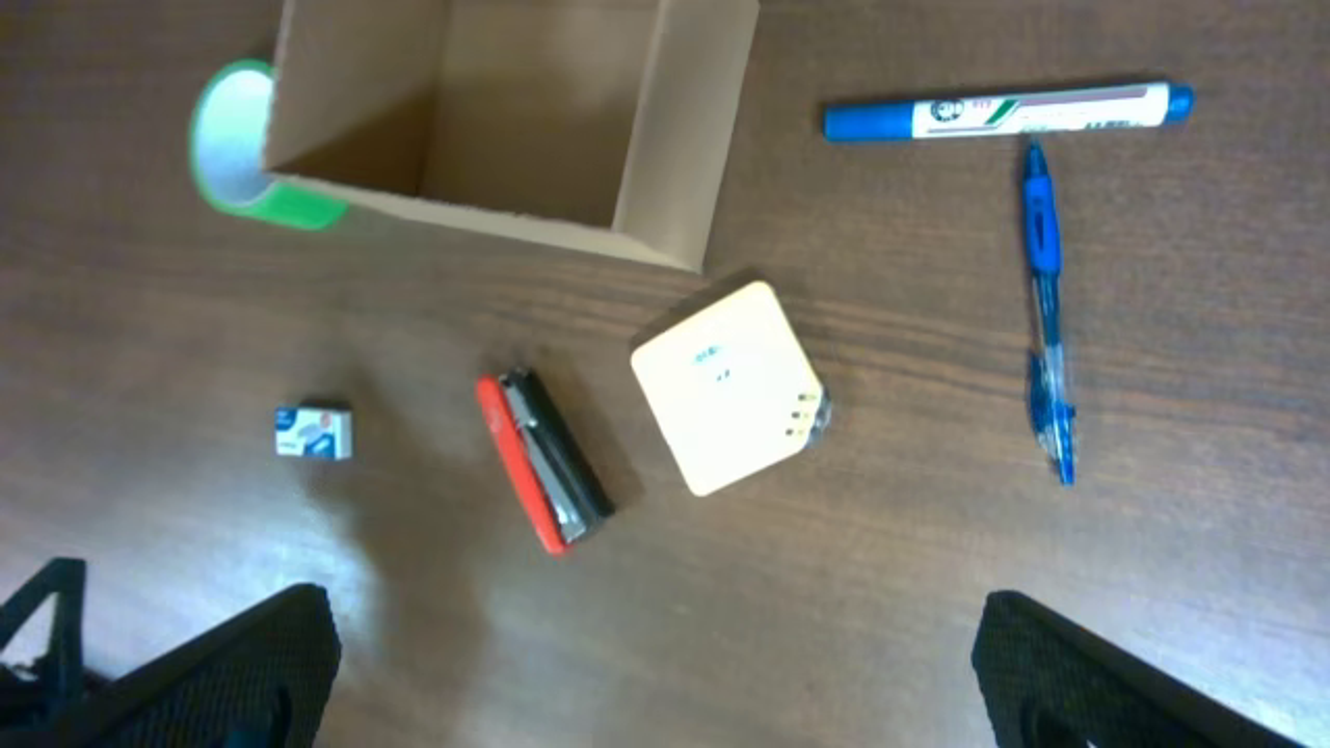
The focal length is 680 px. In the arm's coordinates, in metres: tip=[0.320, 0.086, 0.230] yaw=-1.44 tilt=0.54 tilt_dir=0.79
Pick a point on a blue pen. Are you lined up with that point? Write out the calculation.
Blue pen: at (1050, 408)
Spot straight below the gripper: (837, 444)
Offset right in the picture ≈ 0.088 m
Offset up in the picture ≈ 0.020 m
Picture right, in the arm's axes = (cos(yaw), sin(yaw)) = (cos(-1.44), sin(-1.44)) = (0.130, -0.991)
Picture up, in the arm's axes = (-sin(yaw), cos(yaw)) = (0.991, 0.130)
Move = offset right * picture right + offset up * picture up = 0.088 * (0.130, -0.991) + 0.020 * (0.991, 0.130) = (0.031, -0.085) m
Goal = tip + move = (0.320, 0.086) + (0.031, -0.085) = (0.351, 0.001) m
Length of the move = sqrt(0.031^2 + (-0.085)^2) = 0.090 m
Lined up (within 0.02 m)? 0.090 >= 0.02, so no
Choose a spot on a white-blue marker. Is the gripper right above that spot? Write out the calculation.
White-blue marker: at (1144, 104)
Spot straight below the gripper: (837, 444)
Offset right in the picture ≈ 0.118 m
Offset up in the picture ≈ 0.140 m
Picture right, in the arm's axes = (cos(yaw), sin(yaw)) = (cos(-1.44), sin(-1.44)) = (0.130, -0.991)
Picture up, in the arm's axes = (-sin(yaw), cos(yaw)) = (0.991, 0.130)
Move = offset right * picture right + offset up * picture up = 0.118 * (0.130, -0.991) + 0.140 * (0.991, 0.130) = (0.154, -0.099) m
Goal = tip + move = (0.320, 0.086) + (0.154, -0.099) = (0.474, -0.013) m
Length of the move = sqrt(0.154^2 + (-0.099)^2) = 0.183 m
Lined up (within 0.02 m)? 0.183 >= 0.02, so no
